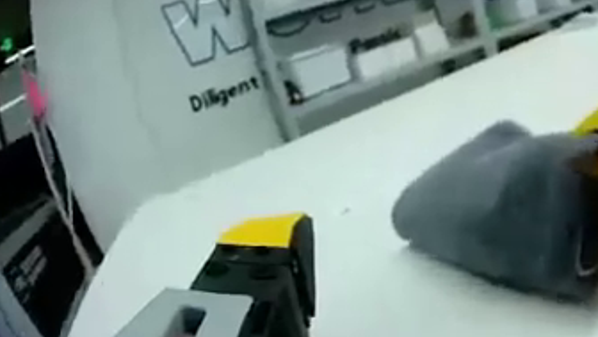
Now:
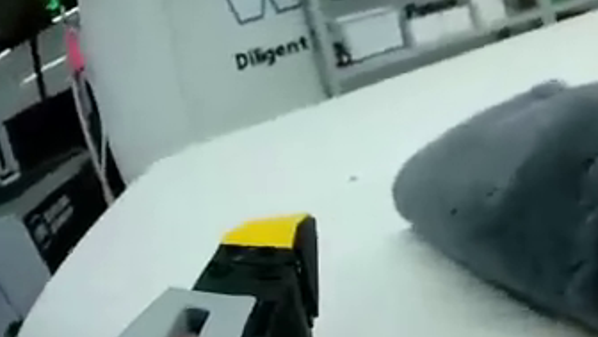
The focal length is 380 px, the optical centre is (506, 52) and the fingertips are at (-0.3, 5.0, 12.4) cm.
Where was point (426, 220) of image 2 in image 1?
[426, 236]
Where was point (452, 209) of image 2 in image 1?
[455, 225]
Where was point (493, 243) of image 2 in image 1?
[481, 246]
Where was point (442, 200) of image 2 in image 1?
[440, 220]
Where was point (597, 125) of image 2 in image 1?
[556, 165]
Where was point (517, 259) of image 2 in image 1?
[497, 254]
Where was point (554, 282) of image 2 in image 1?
[524, 267]
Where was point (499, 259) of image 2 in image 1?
[485, 256]
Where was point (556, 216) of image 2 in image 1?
[532, 223]
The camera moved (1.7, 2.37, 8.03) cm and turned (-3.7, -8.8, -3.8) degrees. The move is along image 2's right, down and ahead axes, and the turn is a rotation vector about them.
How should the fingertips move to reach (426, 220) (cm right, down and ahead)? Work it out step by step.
Same point in image 1: (426, 236)
Lens distortion: too large to triangulate
Depth ≈ 20.7 cm
Right of the camera ≈ -4.8 cm
Down from the camera ≈ 9.9 cm
Offset = (right, down, depth) − fingertips = (-4.8, 9.9, 20.7) − (-0.3, 5.0, 12.4) = (-4.5, 4.9, 8.3) cm
Between the fingers? no
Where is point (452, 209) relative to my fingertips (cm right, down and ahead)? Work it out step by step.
Same point in image 1: (455, 225)
Lens distortion: too large to triangulate
Depth ≈ 18.1 cm
Right of the camera ≈ -2.7 cm
Down from the camera ≈ 8.0 cm
Offset = (right, down, depth) − fingertips = (-2.7, 8.0, 18.1) − (-0.3, 5.0, 12.4) = (-2.4, 3.0, 5.7) cm
Between the fingers? no
